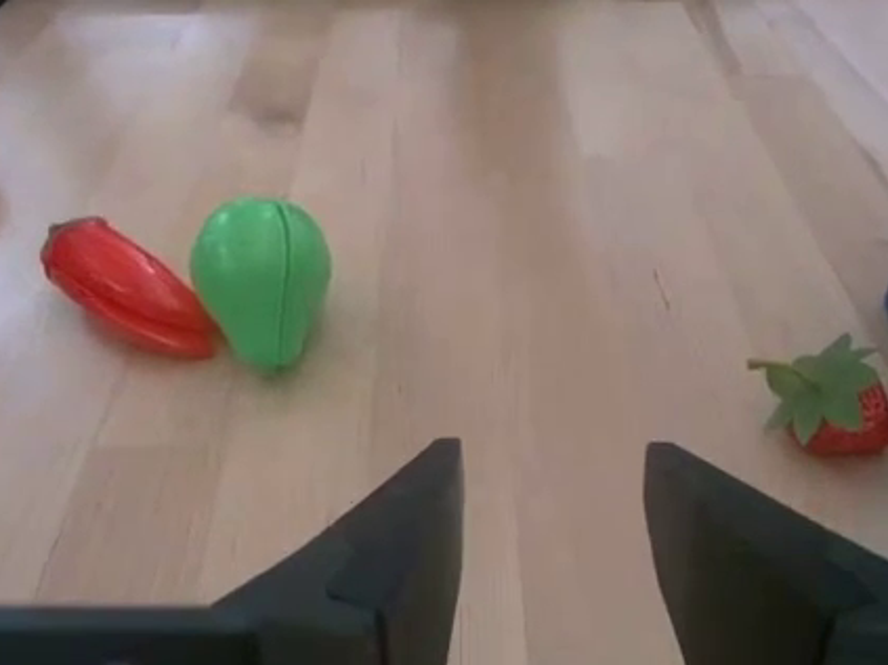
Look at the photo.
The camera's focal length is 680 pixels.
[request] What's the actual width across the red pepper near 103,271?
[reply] From the image, the width of the red pepper near 103,271 is estimated at 1.2 inches.
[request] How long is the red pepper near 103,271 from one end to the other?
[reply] Judging from the image, the red pepper near 103,271 is about 3.1 inches long.
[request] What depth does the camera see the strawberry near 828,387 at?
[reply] Measured from the camera, the strawberry near 828,387 is 8.4 inches away.
